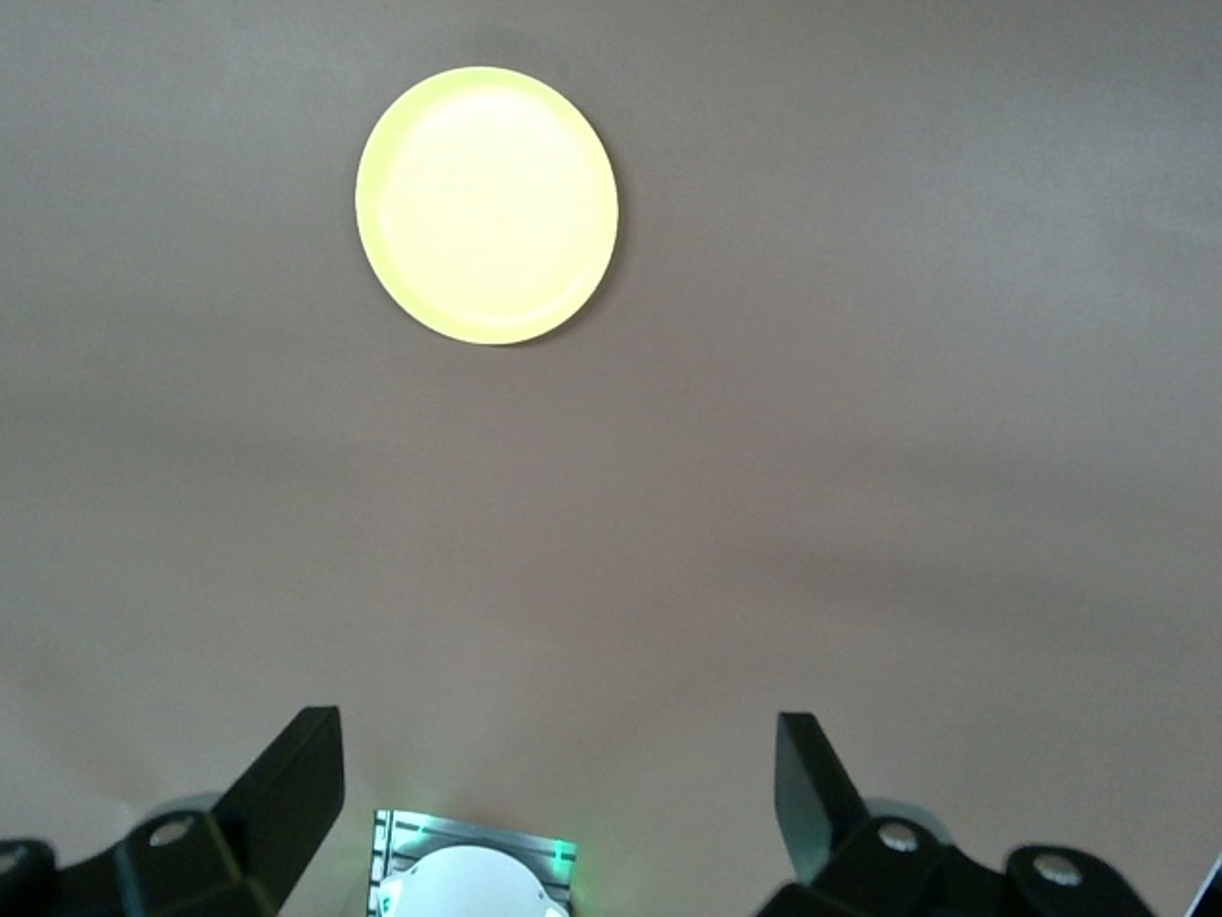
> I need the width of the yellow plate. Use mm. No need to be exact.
186 mm.
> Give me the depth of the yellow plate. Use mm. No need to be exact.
521 mm.
